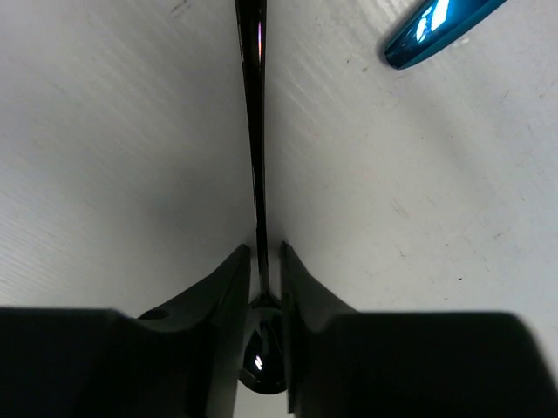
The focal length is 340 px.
- what depth is the surface at column 202, row 104 at
- 112 millimeters.
- depth from camera for the surface at column 275, row 136
- 118 millimeters.
- For this photo, is the surface at column 98, row 277 or the surface at column 406, row 179 closer to the camera?
- The surface at column 406, row 179.
- If you measured from the camera, would the surface at column 404, row 203 or the surface at column 381, row 321 be closer?
- The surface at column 381, row 321.
- Distance from camera to the surface at column 347, row 265: does it exceed 100 millimeters?
- Yes.
- Checking: how far is the surface at column 98, row 277 from the surface at column 202, row 104?
- 100 millimeters.
- Please estimate how far the surface at column 406, row 179 lies from the surface at column 347, row 265.
- 46 millimeters.
- Calculate the distance from the surface at column 404, row 203 to the surface at column 381, row 321.
- 108 millimeters.
